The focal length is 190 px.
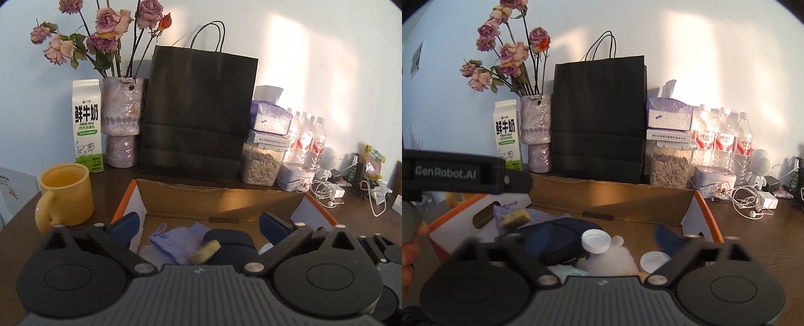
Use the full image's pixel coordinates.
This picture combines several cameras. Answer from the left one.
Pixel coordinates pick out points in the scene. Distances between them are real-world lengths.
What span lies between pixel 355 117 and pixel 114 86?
85.2 cm

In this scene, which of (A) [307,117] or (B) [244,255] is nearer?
(B) [244,255]

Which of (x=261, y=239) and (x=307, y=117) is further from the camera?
(x=307, y=117)

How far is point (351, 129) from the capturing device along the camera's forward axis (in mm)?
567

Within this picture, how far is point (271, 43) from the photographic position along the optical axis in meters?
0.454

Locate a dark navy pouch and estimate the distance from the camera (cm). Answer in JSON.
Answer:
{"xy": [231, 240], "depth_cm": 23.0}

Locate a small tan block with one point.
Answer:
[205, 248]

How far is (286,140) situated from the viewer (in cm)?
43.2

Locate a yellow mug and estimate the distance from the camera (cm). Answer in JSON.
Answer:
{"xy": [65, 193], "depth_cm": 22.8}

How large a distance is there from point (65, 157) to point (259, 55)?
748 mm

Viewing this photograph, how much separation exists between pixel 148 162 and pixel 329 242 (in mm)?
451

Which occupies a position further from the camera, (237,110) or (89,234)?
(237,110)

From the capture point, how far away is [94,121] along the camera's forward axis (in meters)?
0.385

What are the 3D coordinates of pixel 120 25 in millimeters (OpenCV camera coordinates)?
(-159, -285, 270)

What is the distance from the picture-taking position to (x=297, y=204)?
0.342m

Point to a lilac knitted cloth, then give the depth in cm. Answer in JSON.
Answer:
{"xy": [178, 242], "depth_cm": 19.6}

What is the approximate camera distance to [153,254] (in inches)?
7.65

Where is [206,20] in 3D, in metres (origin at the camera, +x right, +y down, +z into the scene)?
(0.019, -0.432, 0.426)

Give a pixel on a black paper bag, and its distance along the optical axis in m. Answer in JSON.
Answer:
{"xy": [199, 115], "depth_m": 0.438}

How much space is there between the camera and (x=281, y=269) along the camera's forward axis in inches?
2.15

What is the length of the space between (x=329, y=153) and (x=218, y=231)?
1.741 ft

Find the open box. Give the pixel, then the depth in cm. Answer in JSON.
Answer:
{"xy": [221, 198], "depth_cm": 31.9}

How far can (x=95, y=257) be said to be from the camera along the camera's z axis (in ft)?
0.190
